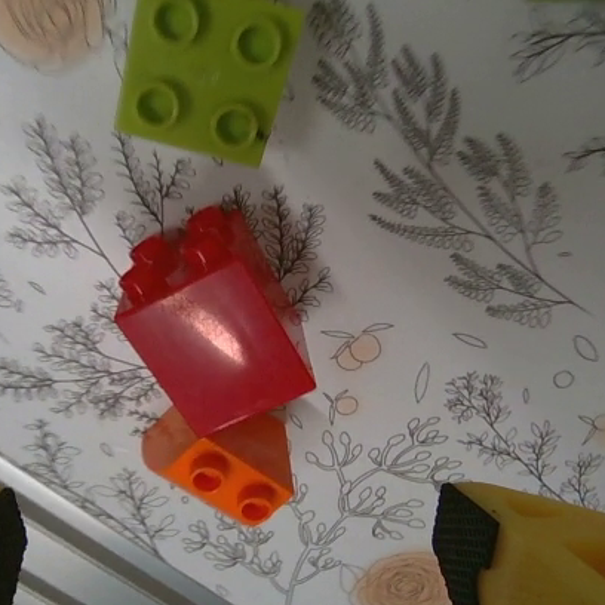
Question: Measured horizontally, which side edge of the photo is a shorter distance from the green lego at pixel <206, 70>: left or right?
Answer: left

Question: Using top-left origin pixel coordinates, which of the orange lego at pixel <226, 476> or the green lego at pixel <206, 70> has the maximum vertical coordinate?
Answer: the orange lego

